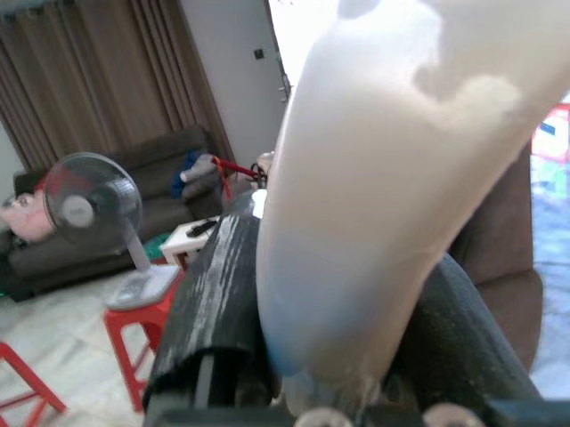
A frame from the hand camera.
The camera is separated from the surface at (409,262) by 2.7 inches.
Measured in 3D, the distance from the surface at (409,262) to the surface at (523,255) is 36.6 inches.
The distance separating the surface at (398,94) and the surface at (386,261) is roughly 1.2 inches.
